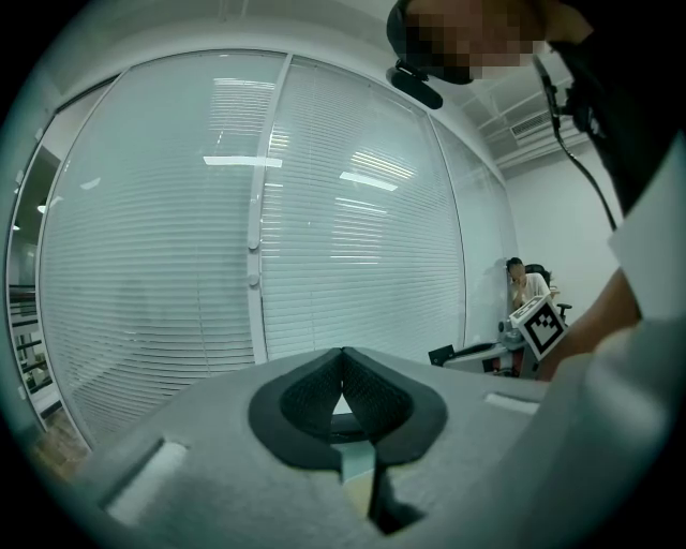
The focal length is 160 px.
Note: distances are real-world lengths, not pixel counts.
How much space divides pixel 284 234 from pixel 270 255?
0.079 metres

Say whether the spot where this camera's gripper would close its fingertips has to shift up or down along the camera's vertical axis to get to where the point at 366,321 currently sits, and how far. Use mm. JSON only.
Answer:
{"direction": "down", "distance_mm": 128}

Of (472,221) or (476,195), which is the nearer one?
(472,221)

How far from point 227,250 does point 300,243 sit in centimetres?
21.6

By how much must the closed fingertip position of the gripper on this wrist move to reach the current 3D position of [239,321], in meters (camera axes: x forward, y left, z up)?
(0.291, 0.302, -0.086)

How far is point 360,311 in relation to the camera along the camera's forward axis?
1.862 feet

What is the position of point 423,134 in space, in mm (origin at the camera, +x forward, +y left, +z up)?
(826, -546, 934)

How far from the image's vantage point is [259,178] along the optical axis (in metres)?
0.419

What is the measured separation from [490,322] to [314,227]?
1584mm

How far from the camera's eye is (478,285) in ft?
3.140

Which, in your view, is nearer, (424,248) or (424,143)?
(424,248)

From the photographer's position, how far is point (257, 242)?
41.1 cm

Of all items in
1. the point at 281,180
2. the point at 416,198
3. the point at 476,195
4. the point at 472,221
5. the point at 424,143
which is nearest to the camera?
the point at 281,180

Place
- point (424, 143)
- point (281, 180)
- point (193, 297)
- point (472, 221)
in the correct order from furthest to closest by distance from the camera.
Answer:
point (472, 221) > point (424, 143) > point (281, 180) > point (193, 297)

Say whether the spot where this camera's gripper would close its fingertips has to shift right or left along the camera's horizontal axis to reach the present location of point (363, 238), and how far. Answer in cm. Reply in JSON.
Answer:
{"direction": "right", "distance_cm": 6.8}

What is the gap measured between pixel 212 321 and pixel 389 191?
0.803m

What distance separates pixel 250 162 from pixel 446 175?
112.6 centimetres

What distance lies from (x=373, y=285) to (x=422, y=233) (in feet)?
1.258

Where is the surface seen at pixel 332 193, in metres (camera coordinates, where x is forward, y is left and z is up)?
(0.542, 0.037, 0.281)

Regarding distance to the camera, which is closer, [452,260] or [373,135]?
[373,135]

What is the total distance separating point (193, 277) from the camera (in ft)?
1.150

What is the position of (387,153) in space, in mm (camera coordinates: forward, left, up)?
(664, -214, 574)

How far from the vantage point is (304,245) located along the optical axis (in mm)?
498

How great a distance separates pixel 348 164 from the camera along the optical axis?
575 millimetres

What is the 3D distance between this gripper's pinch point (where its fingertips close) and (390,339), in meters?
0.583

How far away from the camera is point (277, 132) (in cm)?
45.5

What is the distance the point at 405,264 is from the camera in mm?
664
